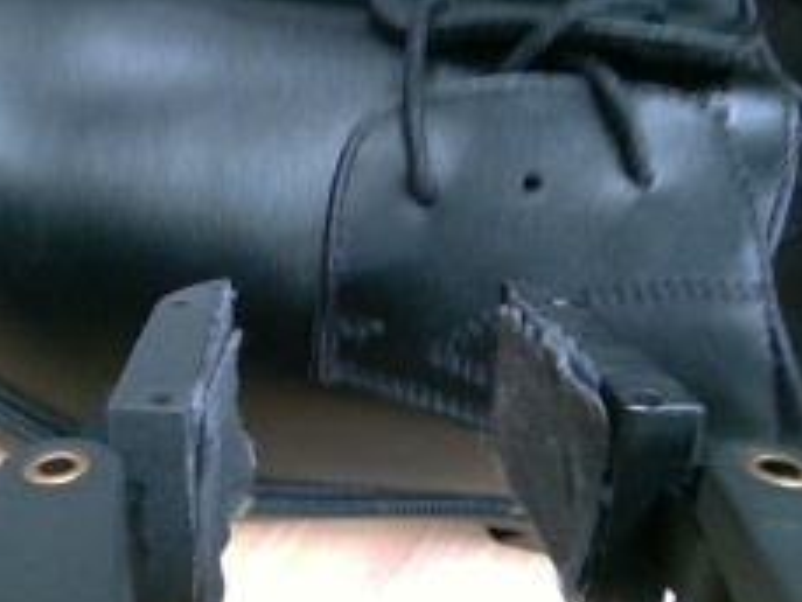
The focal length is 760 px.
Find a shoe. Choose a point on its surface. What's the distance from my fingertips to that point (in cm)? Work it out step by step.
Where the fingertips would meet: pixel (358, 346), depth ≈ 11.2 cm
Shoe: pixel (5, 141), depth ≈ 14.3 cm
Ahead = object depth - fingertip depth = 14.3 - 11.2 = 3.1 cm
Right of the fingertips ≈ -6.4 cm
Down from the fingertips ≈ -3.8 cm
Straight-line distance = √(ahead² + right² + down²) = √(3.1² + (-6.4)² + (-3.8)²) = 8.1 cm
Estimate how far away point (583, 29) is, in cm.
14.6
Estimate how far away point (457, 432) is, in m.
0.146
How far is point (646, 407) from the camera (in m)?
0.074
